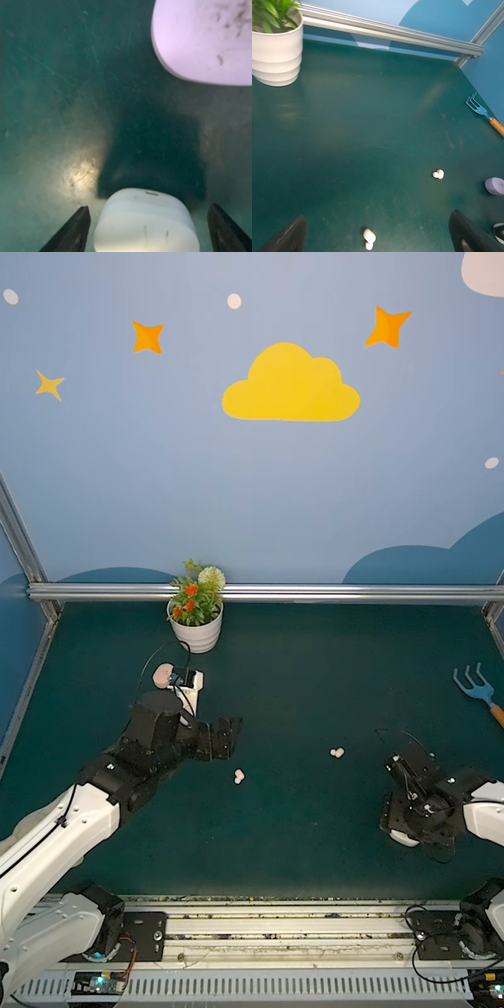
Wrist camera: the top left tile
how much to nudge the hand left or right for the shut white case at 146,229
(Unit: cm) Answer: 0.2 centimeters right
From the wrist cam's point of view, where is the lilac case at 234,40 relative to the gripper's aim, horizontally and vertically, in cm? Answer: 3.4 centimeters right, 8.8 centimeters up
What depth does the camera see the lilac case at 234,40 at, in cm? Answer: 5.7 centimeters
